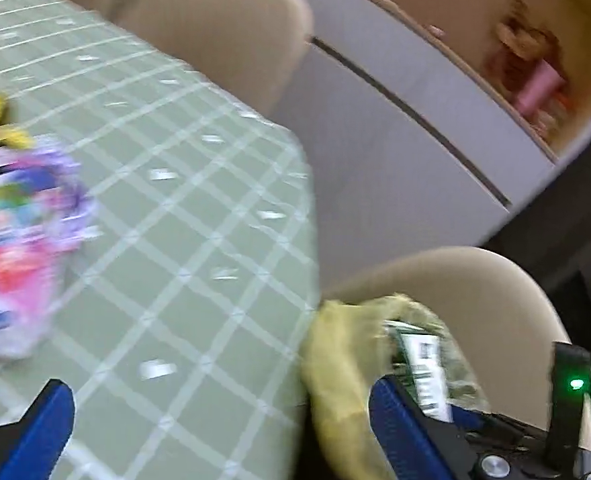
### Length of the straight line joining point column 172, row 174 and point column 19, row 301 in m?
0.198 m

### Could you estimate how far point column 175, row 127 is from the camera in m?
0.399 m

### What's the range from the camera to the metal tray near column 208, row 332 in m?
not visible

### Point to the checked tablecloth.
column 170, row 278

